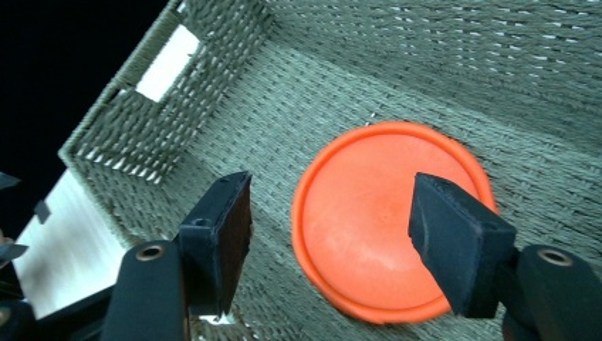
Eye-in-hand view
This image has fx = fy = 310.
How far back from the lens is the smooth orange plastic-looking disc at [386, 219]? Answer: 23.3 cm
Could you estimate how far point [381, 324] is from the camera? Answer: 22.2 cm
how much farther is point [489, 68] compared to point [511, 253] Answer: 16.8 cm
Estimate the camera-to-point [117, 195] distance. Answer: 26.7 cm
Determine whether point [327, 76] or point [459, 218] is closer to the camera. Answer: point [459, 218]
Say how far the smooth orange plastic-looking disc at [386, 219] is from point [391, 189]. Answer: 2.3 cm
